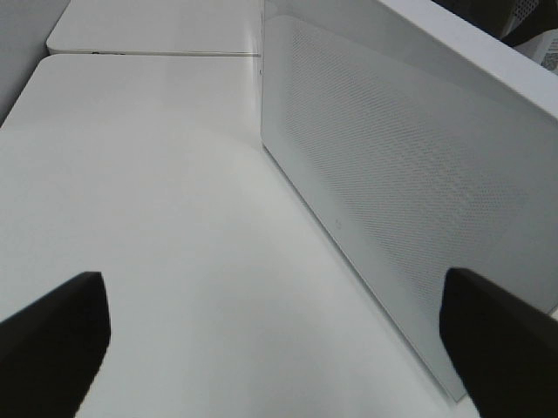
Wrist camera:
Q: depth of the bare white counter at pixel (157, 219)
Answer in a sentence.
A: That's 17.2 in.
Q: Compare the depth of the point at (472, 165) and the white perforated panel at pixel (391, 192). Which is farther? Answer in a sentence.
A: The white perforated panel at pixel (391, 192) sits farther back.
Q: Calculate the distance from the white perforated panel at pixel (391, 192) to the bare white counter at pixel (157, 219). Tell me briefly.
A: Around 9.6 in, point to point.
